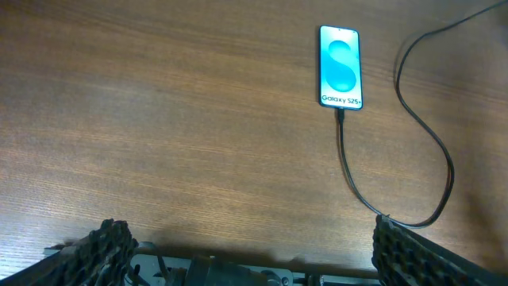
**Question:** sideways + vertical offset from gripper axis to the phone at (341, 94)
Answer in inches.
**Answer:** 5.7 inches right, 1.8 inches down

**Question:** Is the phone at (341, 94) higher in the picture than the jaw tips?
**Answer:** yes

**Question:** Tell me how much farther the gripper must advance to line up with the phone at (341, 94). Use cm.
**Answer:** 35.4 centimeters

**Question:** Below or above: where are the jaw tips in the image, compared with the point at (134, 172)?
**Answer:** below

